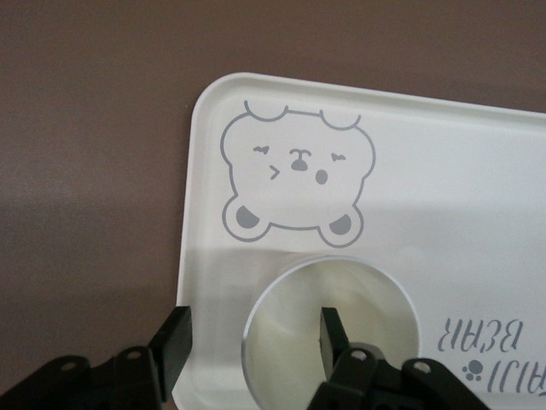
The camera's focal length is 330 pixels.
Q1. From the fingertips, how far forward (along the gripper axis) is the tray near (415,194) (inches)?
A1. 2.8 inches.

Q2. The tray: left or right of the hand?
A2. Right.

Q3. End effector frame, image vertical: up or down toward the tray?
A3. Up.

